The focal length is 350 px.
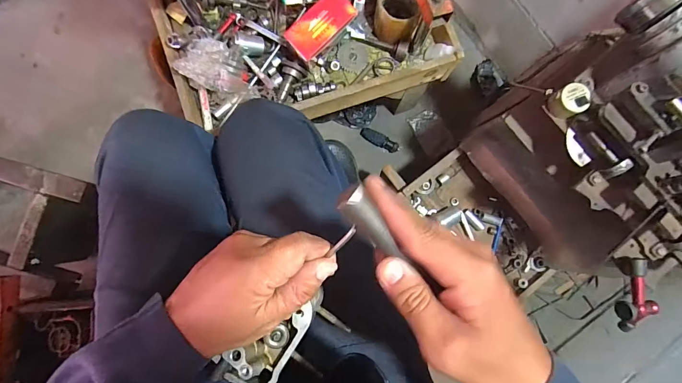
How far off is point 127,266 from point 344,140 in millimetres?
695

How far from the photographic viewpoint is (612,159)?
17.02 inches

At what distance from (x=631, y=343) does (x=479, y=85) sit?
717 mm

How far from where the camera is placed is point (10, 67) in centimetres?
100.1

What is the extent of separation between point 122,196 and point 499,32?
93.8 centimetres

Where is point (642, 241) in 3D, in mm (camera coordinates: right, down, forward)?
(391, 65, 451)

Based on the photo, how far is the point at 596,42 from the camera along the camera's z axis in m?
0.557

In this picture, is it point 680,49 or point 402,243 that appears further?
point 680,49

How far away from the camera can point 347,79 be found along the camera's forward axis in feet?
2.313

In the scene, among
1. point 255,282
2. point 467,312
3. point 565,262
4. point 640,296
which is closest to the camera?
point 467,312

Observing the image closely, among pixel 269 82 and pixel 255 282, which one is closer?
pixel 255 282

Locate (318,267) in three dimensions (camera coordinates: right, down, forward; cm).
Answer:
(-1.6, 5.3, 24.1)

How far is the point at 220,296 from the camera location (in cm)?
22.4

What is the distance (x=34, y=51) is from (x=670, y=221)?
1.471m

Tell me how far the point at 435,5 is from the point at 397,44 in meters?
0.144

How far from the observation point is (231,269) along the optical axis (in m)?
0.225

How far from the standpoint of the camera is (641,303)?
16.90 inches

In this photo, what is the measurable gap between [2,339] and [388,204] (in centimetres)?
78.2

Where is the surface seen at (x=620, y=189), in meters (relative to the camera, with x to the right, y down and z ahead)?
(0.352, -0.003, 0.437)

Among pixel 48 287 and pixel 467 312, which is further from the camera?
pixel 48 287

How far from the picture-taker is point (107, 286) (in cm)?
35.9

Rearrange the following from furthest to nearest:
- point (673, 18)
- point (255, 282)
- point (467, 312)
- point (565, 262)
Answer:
point (565, 262) > point (673, 18) > point (255, 282) > point (467, 312)

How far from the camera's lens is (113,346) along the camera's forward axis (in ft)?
0.753
